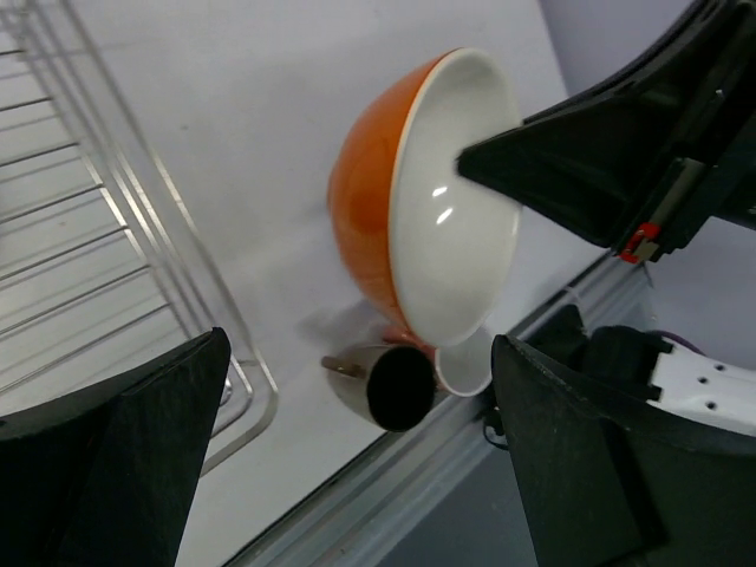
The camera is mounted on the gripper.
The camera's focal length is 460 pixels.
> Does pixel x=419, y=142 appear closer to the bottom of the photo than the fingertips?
no
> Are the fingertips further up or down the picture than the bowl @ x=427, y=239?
down
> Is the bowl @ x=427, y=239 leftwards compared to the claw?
no
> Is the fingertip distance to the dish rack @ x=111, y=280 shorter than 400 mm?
yes
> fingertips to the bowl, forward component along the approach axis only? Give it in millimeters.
82 mm
